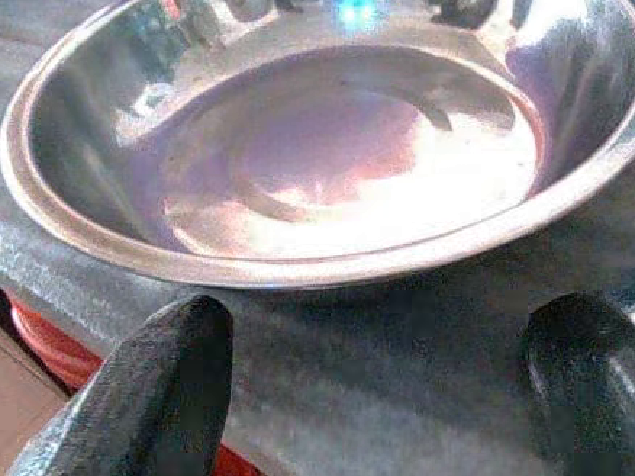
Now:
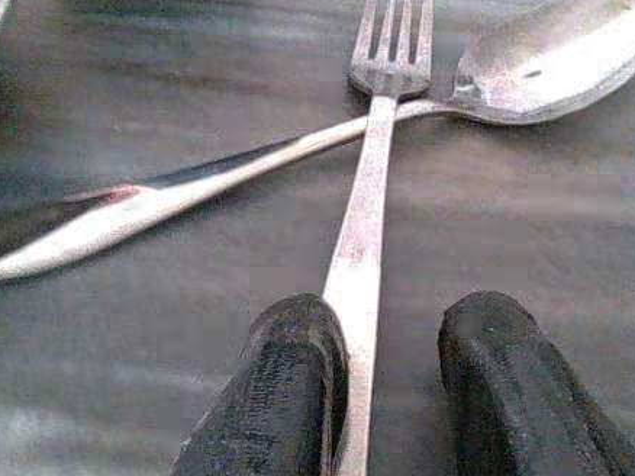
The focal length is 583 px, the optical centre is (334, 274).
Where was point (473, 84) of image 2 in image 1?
out of view
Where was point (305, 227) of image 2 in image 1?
out of view
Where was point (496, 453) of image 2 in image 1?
on the gripper
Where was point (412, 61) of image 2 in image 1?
out of view
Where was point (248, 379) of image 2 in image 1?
on the gripper
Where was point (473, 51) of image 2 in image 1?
out of view
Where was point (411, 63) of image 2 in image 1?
out of view
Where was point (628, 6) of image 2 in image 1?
out of view
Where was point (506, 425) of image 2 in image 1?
on the gripper
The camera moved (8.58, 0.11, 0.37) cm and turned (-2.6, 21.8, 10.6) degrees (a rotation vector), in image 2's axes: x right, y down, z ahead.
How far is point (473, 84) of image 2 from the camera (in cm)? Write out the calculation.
Same point in image 1: out of view, so can't triangulate
Estimated depth ≈ 14.9 cm
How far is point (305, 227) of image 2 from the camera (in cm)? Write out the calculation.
Same point in image 1: out of view, so can't triangulate
Estimated depth ≈ 11.9 cm
